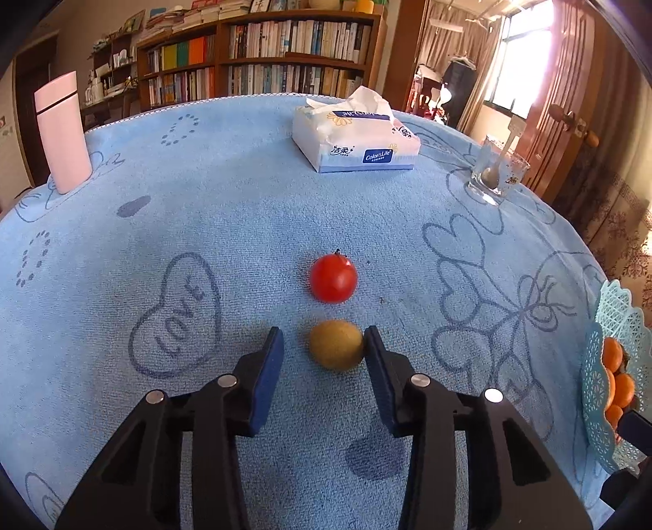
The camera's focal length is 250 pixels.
far object point (497,159) vs point (353,366): point (497,159)
far object point (264,61) vs point (333,366): point (264,61)
far object point (367,249) vs point (195,71): point (195,71)
distance camera to point (133,403): 86 millimetres
3D distance between point (333,366) and point (264,61): 1353 millimetres
3D distance between point (353,366) and point (497,159): 294 millimetres
